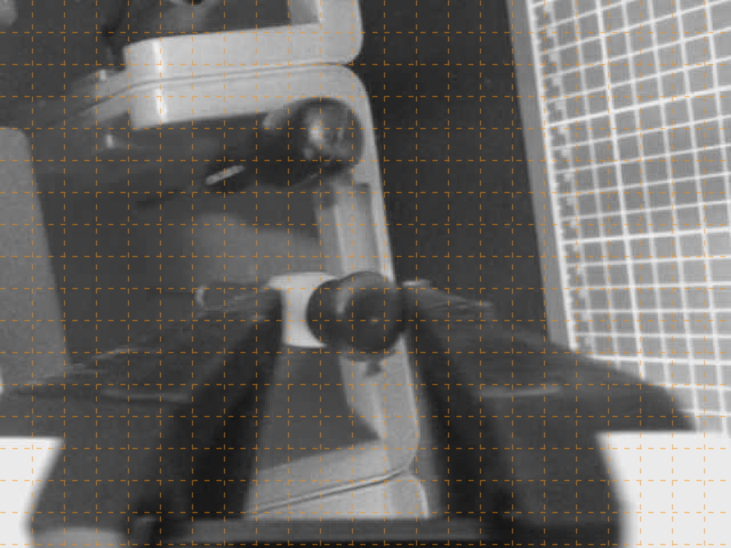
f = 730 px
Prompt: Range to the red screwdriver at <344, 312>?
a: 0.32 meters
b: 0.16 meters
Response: b: 0.16 meters

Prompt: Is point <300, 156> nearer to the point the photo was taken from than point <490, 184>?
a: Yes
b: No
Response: a: Yes

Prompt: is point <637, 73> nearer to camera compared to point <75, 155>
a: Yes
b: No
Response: b: No

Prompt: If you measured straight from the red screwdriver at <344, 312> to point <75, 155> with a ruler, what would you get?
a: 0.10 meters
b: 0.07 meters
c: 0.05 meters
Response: a: 0.10 meters

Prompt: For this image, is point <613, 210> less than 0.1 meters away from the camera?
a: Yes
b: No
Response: b: No

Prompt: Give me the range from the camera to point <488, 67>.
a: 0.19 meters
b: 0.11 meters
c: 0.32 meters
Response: c: 0.32 meters

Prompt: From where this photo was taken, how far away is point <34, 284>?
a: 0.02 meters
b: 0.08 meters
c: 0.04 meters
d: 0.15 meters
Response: d: 0.15 meters

